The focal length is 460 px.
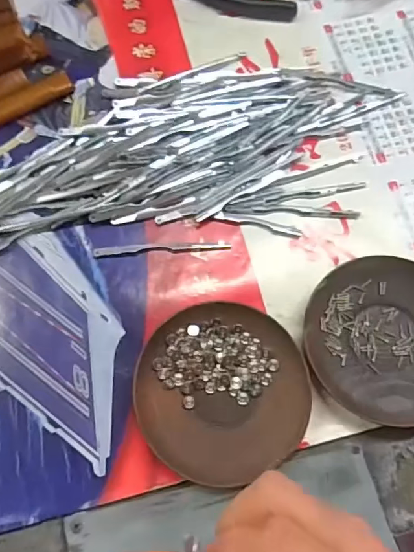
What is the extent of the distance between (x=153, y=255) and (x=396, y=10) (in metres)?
0.326

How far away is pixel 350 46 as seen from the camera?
0.416m

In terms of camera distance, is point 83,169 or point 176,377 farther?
point 83,169

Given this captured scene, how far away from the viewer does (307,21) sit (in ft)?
1.381

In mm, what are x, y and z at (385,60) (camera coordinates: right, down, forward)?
(159, -193, 413)

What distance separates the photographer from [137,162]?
35.9cm

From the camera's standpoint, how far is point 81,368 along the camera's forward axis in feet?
1.066

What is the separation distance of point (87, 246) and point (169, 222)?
66 mm

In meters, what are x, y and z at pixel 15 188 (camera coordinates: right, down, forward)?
(-0.150, -0.068, 0.355)

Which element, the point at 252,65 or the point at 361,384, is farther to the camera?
the point at 252,65

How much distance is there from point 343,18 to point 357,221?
0.205m

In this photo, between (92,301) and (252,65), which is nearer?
(92,301)

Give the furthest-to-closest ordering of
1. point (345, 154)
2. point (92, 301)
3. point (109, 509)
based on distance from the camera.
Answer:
point (345, 154), point (92, 301), point (109, 509)

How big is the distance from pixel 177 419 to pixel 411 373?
165 mm

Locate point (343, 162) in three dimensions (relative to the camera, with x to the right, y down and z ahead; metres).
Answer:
(0.112, -0.094, 0.381)

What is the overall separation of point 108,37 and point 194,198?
7.03 inches

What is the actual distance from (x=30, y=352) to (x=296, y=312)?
194 millimetres

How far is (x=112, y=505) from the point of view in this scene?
295mm

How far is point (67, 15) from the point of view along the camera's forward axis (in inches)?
16.29

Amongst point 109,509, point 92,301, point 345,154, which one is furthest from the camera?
point 345,154

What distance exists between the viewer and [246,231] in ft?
1.179

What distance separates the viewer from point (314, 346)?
1.057ft

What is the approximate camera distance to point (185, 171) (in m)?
0.361
